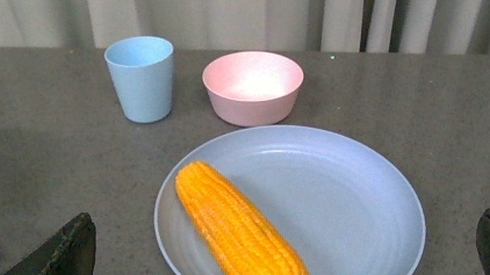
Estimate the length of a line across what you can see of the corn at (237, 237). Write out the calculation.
Real span ≈ 4.8 cm
Edges: (214, 254), (266, 218)
Span in pixels = sqrt((266 - 214)^2 + (254 - 218)^2) = 63 px
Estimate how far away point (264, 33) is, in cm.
68.2
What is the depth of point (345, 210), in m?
0.418
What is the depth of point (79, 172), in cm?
47.2
